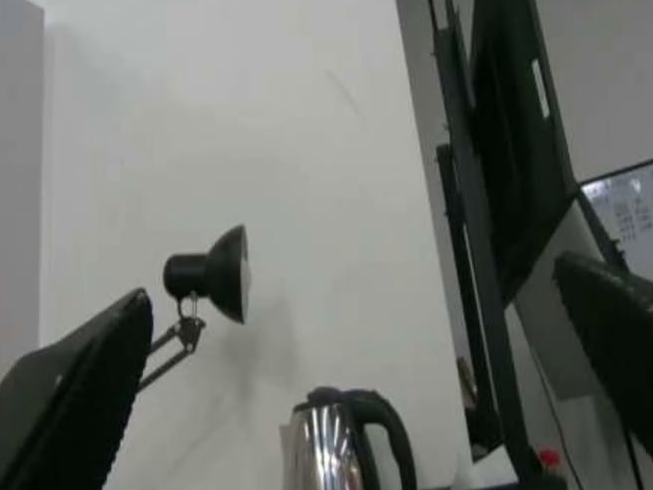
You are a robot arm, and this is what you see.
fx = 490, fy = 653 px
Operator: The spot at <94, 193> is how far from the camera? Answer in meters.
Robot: Roughly 1.040 meters
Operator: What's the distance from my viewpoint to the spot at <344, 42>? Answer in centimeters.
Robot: Roughly 95.2 centimeters
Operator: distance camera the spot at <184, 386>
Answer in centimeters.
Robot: Roughly 95.6 centimeters
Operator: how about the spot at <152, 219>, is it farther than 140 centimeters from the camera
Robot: No
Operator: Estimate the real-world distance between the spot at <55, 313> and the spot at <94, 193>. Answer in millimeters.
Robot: Roughly 214 millimeters
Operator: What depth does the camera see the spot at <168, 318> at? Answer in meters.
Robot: Roughly 0.974 meters
